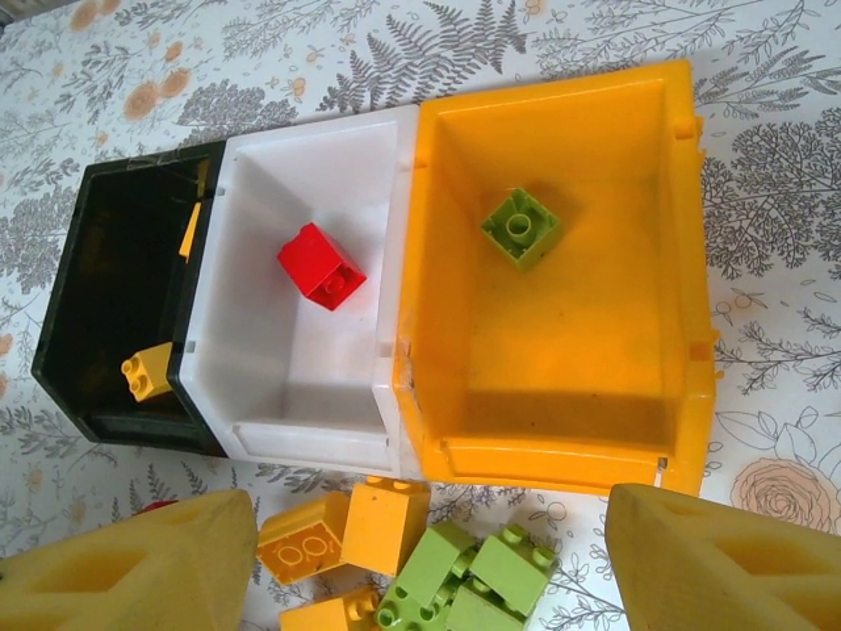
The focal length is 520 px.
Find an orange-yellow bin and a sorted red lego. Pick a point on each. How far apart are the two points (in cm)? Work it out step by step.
Orange-yellow bin: at (552, 460), depth ≈ 22.1 cm
Sorted red lego: at (321, 266), depth ≈ 30.2 cm
Gap across the image ≈ 14.8 cm
Depth gap = 30.2 - 22.1 = 8.1 cm
Distance = √(gap across the image² + depth gap²) = √(14.8² + 8.1²) = 16.9 cm
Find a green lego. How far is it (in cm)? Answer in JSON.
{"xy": [519, 226], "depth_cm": 28.4}
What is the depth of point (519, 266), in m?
0.276
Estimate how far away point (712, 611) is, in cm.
6.1
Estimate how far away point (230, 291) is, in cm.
28.4
